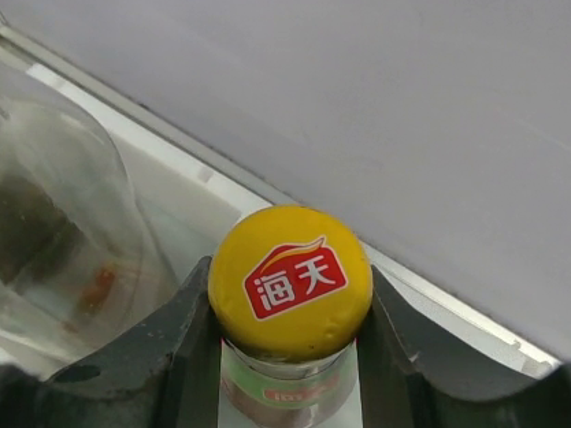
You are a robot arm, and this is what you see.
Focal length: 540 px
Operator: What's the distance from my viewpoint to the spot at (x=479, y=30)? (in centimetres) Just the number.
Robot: 17.9
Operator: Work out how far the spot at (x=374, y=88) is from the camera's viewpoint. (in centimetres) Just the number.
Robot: 23.4
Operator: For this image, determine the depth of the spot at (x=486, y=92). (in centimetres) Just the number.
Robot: 20.0
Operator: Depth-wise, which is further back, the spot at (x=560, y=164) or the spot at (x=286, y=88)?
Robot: spot at (x=286, y=88)
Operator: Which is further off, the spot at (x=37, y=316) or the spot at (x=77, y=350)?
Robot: spot at (x=77, y=350)
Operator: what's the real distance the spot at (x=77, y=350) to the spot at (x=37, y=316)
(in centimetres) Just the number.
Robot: 3.8
